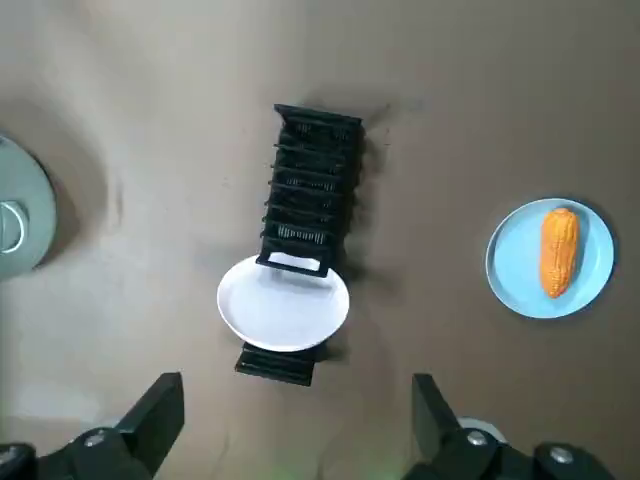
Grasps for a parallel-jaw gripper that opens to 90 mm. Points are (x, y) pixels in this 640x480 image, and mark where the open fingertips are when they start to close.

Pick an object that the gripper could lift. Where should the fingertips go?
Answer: [[531, 236], [577, 257]]

